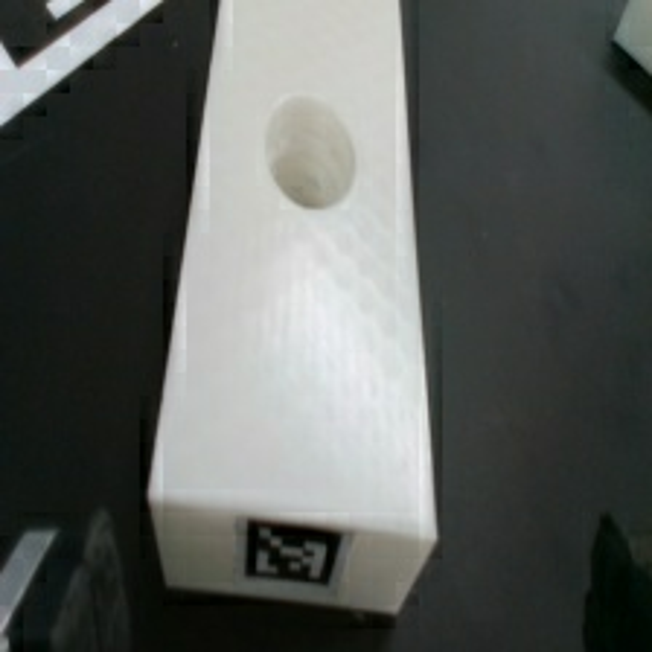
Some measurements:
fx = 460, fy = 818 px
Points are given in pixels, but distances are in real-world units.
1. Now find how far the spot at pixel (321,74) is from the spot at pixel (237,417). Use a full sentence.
The spot at pixel (237,417) and the spot at pixel (321,74) are 2.8 inches apart.
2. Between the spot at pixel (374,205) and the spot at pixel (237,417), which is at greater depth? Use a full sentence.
Between the spot at pixel (237,417) and the spot at pixel (374,205), the one that lies farther from the camera is the spot at pixel (374,205).
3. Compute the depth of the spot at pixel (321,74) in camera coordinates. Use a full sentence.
The spot at pixel (321,74) is at a depth of 5.5 inches.
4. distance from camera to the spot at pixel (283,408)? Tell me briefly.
The spot at pixel (283,408) sits 3.9 inches from the camera.
